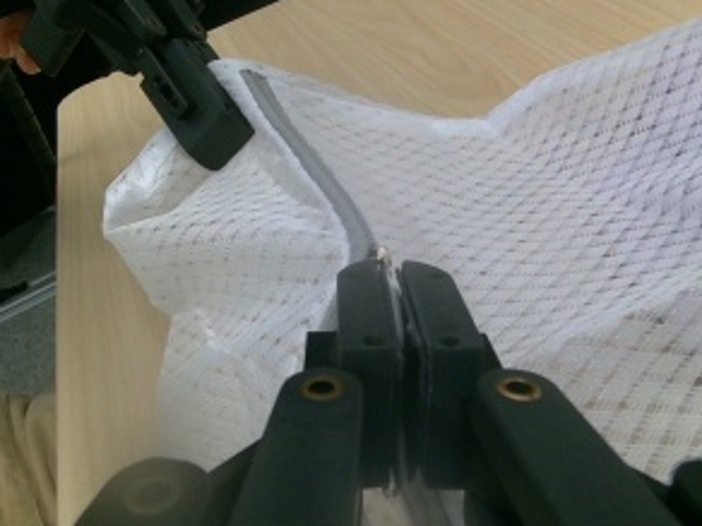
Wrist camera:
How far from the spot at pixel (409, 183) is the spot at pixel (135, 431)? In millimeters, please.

approx. 144 mm

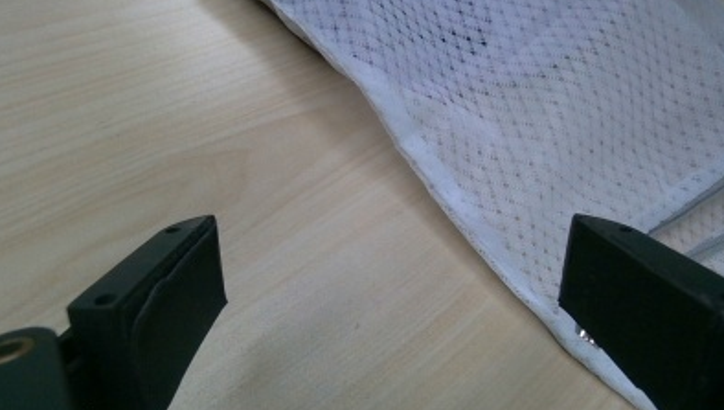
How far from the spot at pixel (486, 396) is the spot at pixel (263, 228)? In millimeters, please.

approx. 107 mm

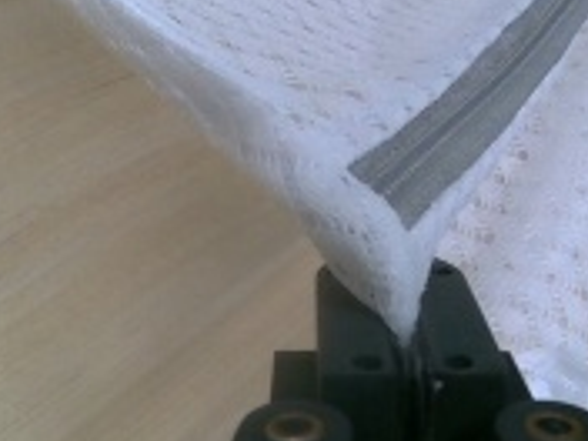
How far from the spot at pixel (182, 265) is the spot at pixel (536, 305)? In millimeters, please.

approx. 76 mm

